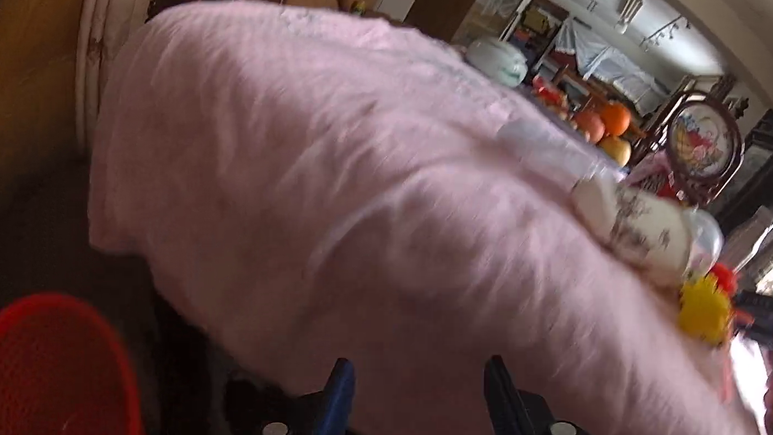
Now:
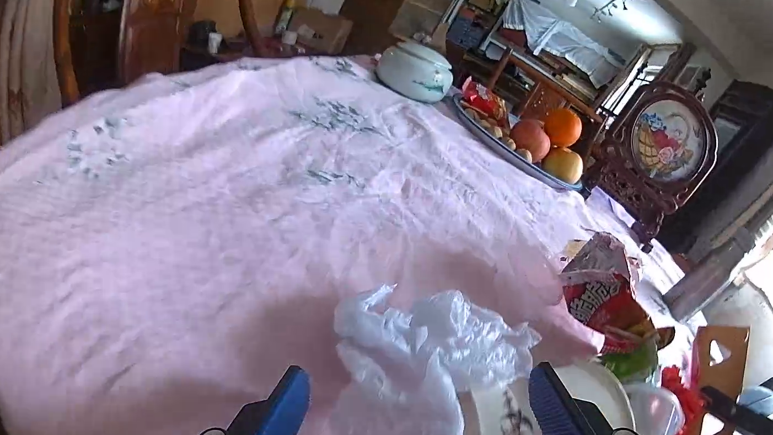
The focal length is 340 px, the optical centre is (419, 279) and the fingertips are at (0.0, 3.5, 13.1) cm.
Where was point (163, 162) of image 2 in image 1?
[354, 48]
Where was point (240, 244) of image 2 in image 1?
[426, 95]
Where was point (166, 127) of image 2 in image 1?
[345, 34]
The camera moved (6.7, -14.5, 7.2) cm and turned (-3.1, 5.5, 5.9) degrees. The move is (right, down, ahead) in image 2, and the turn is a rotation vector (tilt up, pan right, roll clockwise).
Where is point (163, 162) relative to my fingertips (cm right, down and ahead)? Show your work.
Match in image 1: (354, 48)
Lens distortion: too large to triangulate
Depth by eye ≈ 17.6 cm
Right of the camera ≈ -17.8 cm
Down from the camera ≈ -8.2 cm
Offset = (right, down, depth) - fingertips = (-17.8, -8.2, 17.6) - (0.0, 3.5, 13.1) = (-17.8, -11.7, 4.5) cm
Between the fingers? no
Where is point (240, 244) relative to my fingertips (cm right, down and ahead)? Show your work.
Match in image 1: (426, 95)
Lens distortion: too large to triangulate
Depth by eye ≈ 17.2 cm
Right of the camera ≈ -10.1 cm
Down from the camera ≈ -2.0 cm
Offset = (right, down, depth) - fingertips = (-10.1, -2.0, 17.2) - (0.0, 3.5, 13.1) = (-10.1, -5.5, 4.1) cm
Between the fingers? no
